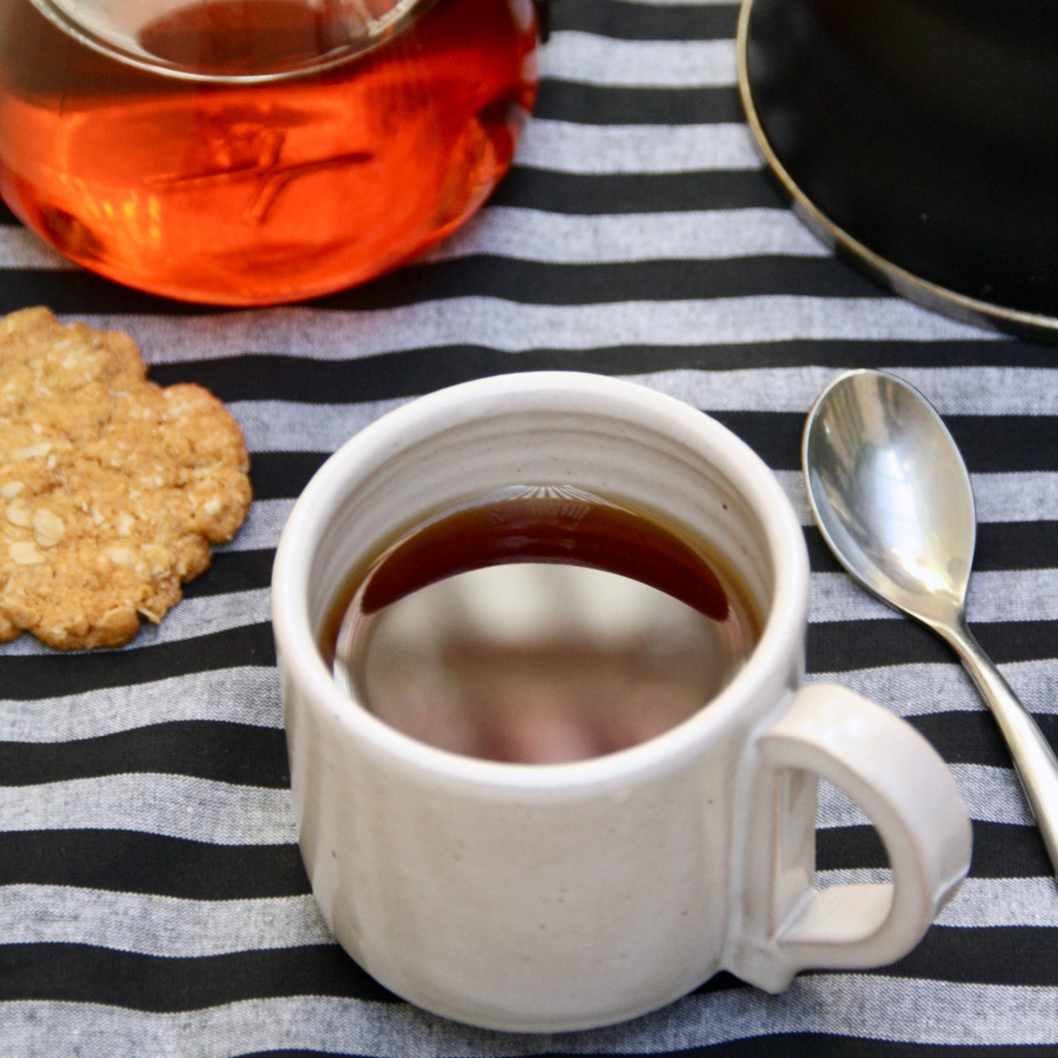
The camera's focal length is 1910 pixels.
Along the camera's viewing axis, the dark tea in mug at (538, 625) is 33.9cm out.
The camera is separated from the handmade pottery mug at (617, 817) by 27.8cm.
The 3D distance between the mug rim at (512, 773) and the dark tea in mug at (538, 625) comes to 6.8cm.
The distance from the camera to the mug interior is 33.4cm.
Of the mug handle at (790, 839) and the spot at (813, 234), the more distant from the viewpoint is the spot at (813, 234).
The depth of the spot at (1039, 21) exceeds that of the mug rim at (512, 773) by 10.1cm.
